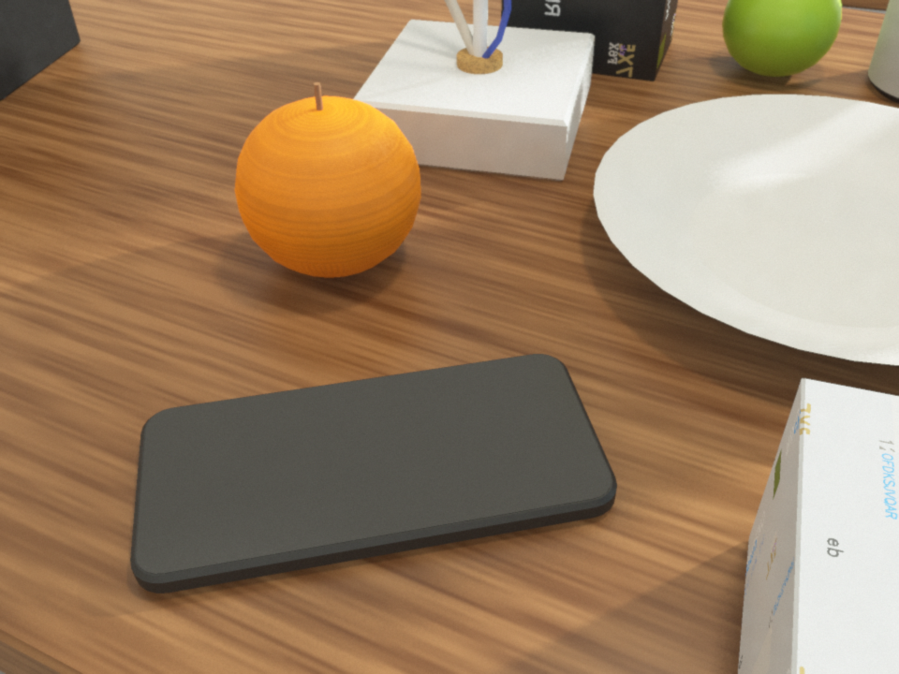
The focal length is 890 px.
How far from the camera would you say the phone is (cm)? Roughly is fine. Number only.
28
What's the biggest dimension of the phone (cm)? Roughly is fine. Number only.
14
